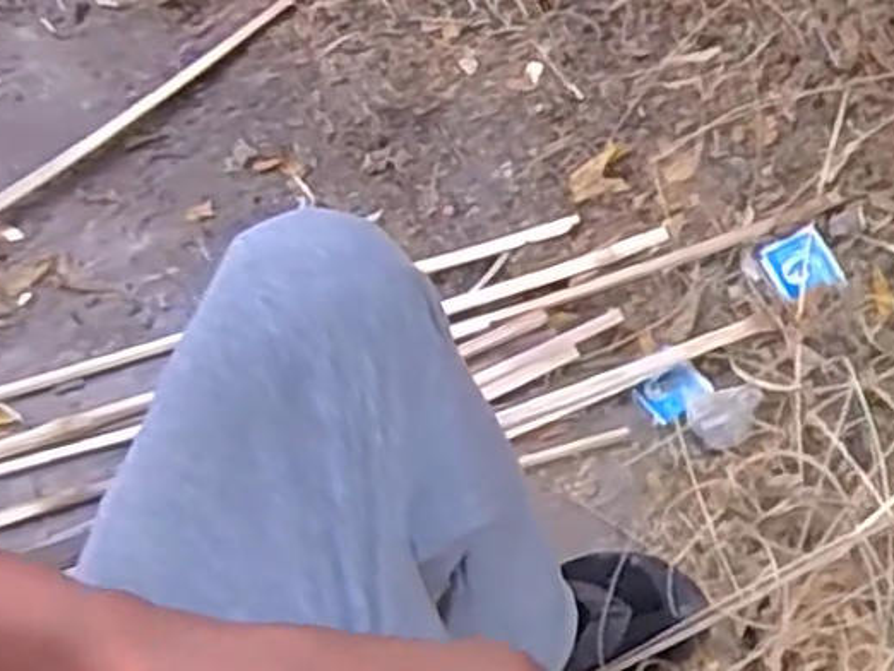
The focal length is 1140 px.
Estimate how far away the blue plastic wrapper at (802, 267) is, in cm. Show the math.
Endpoints: (768, 280), (832, 250)
True span ≈ 6.4 cm
Apparent span = √((832 - 768)² + (280 - 250)²) = 71 px
Distance = focal length · true span / apparent span = 1140 · 6.4 / 71 = 102.8 cm
